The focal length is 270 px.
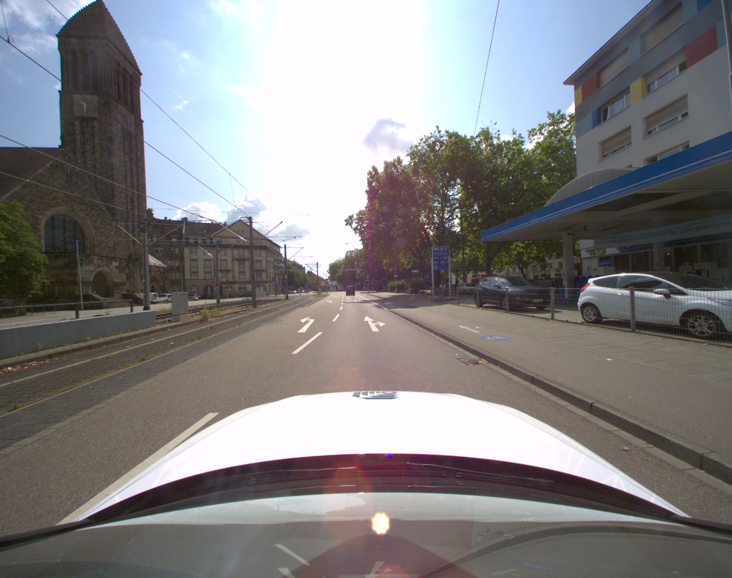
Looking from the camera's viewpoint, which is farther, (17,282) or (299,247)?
(299,247)

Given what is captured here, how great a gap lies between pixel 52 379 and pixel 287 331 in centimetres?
534

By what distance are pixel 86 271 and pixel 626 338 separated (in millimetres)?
49296

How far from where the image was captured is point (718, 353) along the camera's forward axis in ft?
15.1

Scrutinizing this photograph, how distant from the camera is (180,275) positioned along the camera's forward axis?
78.1m

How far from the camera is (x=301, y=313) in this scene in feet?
51.9

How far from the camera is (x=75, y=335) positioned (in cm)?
753

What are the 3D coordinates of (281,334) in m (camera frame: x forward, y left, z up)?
(8.82, 2.88, -1.50)

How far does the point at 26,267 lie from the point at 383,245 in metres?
34.8

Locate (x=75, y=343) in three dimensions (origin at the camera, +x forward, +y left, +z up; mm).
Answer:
(7540, 8133, -1520)

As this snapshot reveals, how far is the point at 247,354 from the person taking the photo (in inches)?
245

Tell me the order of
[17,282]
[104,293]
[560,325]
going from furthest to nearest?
[104,293] > [17,282] > [560,325]

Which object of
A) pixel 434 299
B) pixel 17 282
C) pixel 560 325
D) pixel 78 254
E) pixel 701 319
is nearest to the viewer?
pixel 701 319

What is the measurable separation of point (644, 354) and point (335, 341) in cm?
650

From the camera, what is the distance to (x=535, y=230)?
16.7 metres

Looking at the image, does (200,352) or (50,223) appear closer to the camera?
(200,352)

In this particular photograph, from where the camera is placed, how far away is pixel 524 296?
11739mm

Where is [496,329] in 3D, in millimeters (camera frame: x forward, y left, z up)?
(8128, -3724, -1234)

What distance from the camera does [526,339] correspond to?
260 inches

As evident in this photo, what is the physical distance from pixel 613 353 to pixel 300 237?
21.7 metres

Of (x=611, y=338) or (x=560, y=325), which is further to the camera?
(x=560, y=325)

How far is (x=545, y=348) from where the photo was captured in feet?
18.7

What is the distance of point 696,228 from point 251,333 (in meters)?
17.4
